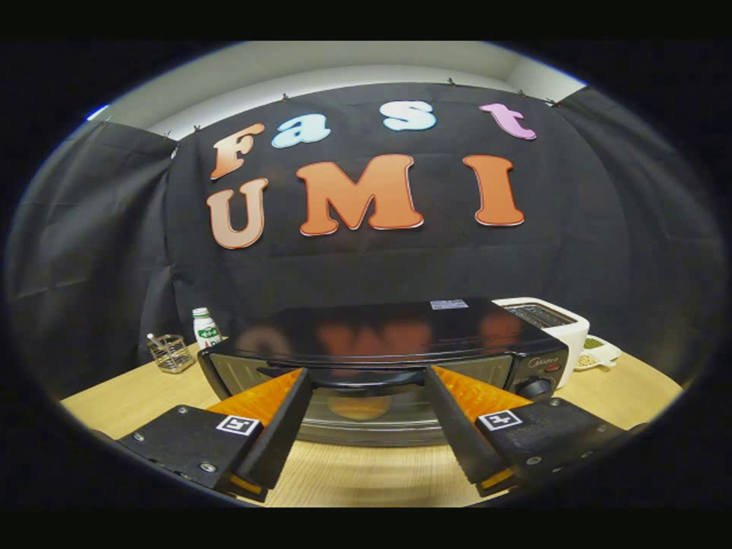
1. i need the depth for the spot at (187, 228)
Use a full sentence.
The image puts the spot at (187, 228) at a depth of 65.7 centimetres.
2. Is the spot at (258, 405) at less than 6 centimetres from the camera?
No.
3. Let me know the depth of the spot at (458, 418). Tell me briefly.
The spot at (458, 418) is at a depth of 7.7 centimetres.
4. Can you tell how far the spot at (171, 274) is from the camera? Use a full sentence.
The camera is separated from the spot at (171, 274) by 62.0 centimetres.
5. Is the spot at (469, 405) more than 20 centimetres from where the picture was taken?
No.
6. Give me the range from the camera to the spot at (496, 419). Use a full sentence.
From where the picture was taken, the spot at (496, 419) is about 6.2 centimetres away.
7. Quick one: depth of the spot at (455, 406)? Use a full sentence.
Seen from the camera, the spot at (455, 406) lies at a depth of 8.6 centimetres.
